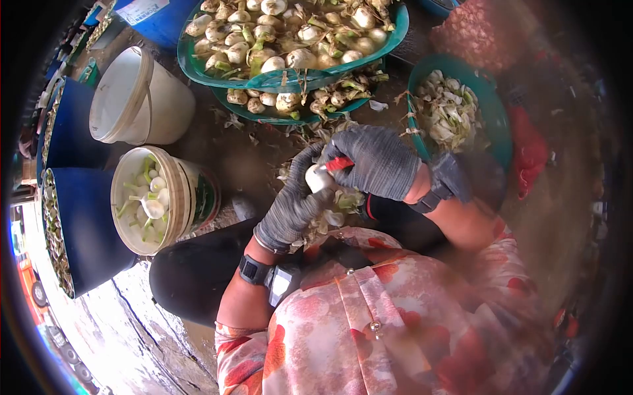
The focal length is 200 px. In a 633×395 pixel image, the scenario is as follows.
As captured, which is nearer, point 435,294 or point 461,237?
point 435,294

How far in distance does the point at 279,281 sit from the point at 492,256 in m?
0.313

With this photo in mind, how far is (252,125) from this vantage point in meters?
0.658

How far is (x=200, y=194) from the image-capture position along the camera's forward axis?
509mm

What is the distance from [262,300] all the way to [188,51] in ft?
1.759

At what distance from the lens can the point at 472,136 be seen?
51.5 cm

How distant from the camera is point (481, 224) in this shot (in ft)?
0.726

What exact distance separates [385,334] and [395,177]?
0.172m

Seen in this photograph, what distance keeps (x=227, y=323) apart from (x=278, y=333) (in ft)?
0.368

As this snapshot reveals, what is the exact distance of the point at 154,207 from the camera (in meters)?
0.384

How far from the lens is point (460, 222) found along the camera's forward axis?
9.28 inches

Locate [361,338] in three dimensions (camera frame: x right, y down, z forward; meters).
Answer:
(0.041, 0.132, 0.159)

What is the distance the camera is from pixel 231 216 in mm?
682

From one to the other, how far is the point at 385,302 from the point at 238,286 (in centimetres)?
20.3

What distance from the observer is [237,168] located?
0.669 m

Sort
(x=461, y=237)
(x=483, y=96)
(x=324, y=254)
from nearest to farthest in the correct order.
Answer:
1. (x=461, y=237)
2. (x=324, y=254)
3. (x=483, y=96)

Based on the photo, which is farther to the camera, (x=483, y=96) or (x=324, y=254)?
(x=483, y=96)

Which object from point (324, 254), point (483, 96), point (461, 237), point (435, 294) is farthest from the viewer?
point (483, 96)

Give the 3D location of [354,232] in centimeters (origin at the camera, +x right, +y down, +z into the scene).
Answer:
(6.7, 5.8, 36.9)

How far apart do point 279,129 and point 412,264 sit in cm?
59.7

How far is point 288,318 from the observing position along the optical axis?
207 millimetres

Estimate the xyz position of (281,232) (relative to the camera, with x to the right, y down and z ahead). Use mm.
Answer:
(-46, 40, 257)

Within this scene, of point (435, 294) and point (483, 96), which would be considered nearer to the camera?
point (435, 294)
